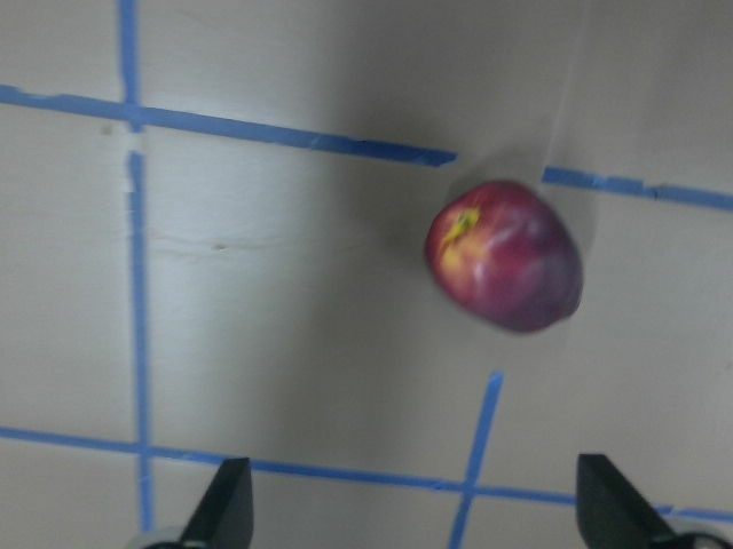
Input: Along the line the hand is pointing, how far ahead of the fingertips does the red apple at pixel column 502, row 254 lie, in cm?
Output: 13
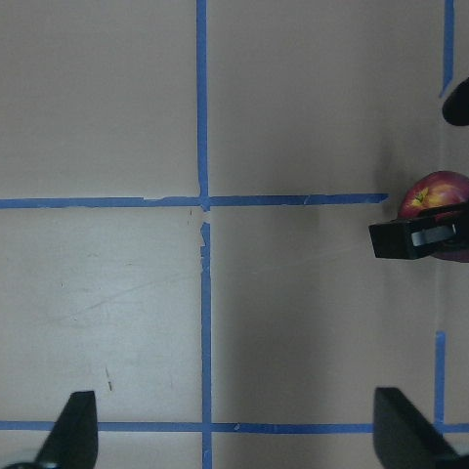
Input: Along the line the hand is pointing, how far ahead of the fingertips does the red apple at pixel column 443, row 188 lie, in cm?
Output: 25
